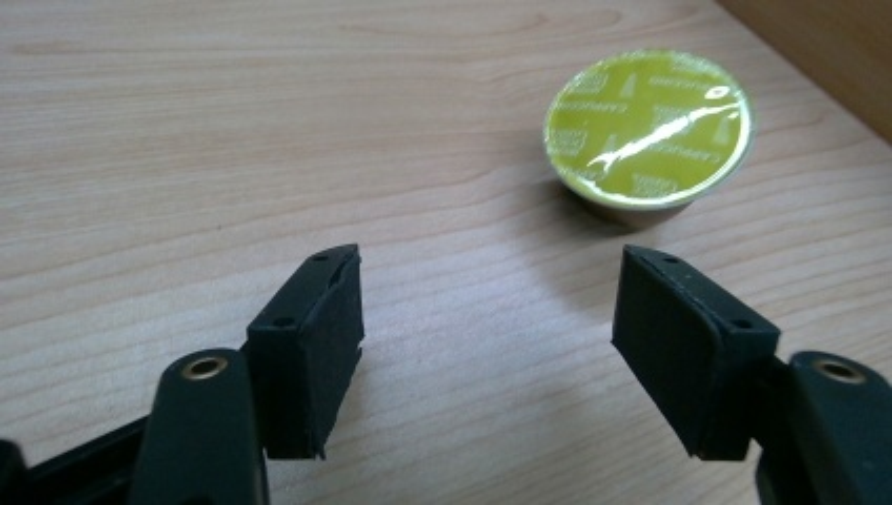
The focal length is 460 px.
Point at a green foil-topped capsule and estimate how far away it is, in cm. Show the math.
Position in the image: (646, 127)
Edge pixels: (559, 174), (737, 84)
Apparent span = √((737 − 559)² + (174 − 84)²) = 199 px
True span ≈ 5.2 cm
Depth = focal length × true span ÷ apparent span = 460 × 5.2 ÷ 199 = 12.0 cm
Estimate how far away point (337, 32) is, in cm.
19.5
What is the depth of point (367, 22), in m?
0.20
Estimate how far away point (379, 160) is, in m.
0.15
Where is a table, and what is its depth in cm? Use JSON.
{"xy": [211, 127], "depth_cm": 15.5}
